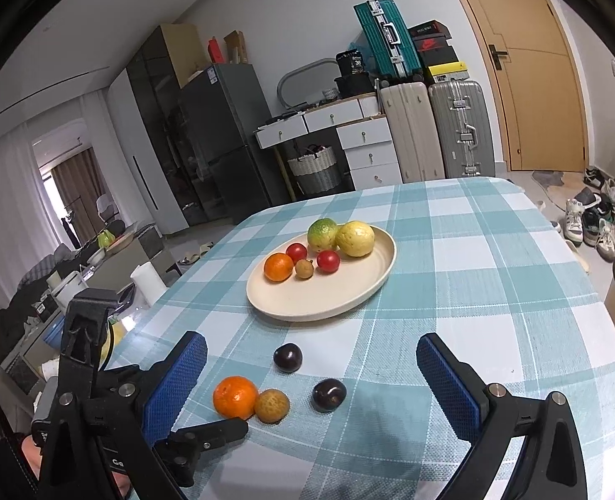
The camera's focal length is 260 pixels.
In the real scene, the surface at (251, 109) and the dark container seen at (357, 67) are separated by 1.0 m, point to point.
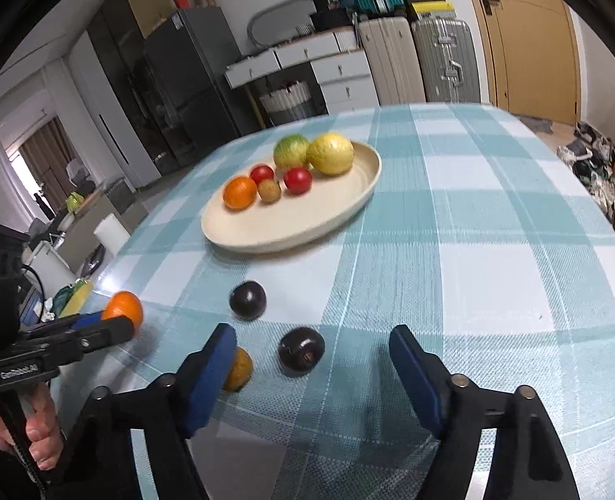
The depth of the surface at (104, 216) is 0.9 m.
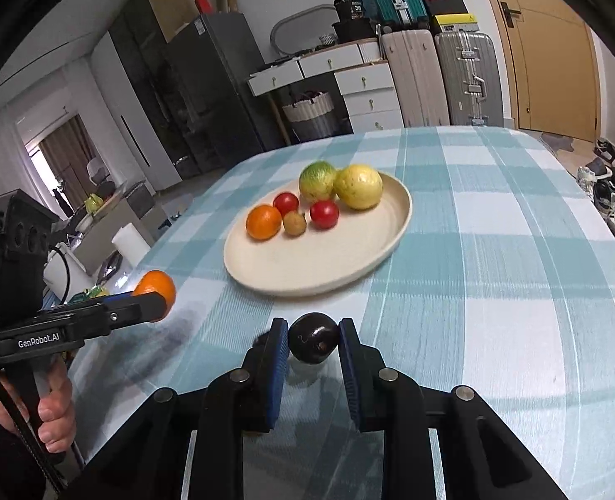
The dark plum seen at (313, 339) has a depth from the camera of 0.1 m.
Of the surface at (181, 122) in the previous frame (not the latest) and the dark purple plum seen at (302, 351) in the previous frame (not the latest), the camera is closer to the dark purple plum seen at (302, 351) in the previous frame (not the latest).
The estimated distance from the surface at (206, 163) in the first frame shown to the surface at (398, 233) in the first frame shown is 2.2 m.
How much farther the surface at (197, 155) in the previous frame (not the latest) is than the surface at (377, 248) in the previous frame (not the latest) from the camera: 2.0 m.
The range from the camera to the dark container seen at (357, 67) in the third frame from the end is 1.3 m.
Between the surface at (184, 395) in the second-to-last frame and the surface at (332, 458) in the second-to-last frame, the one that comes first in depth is the surface at (184, 395) in the second-to-last frame.
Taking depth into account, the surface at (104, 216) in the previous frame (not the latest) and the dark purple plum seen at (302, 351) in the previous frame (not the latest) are 1.3 m apart.
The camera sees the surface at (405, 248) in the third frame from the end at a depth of 0.3 m.
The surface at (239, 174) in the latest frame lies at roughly 0.6 m from the camera.
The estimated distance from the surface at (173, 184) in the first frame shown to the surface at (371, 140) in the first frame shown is 2.2 m.
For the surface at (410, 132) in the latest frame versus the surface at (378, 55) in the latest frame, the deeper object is the surface at (378, 55) in the latest frame.
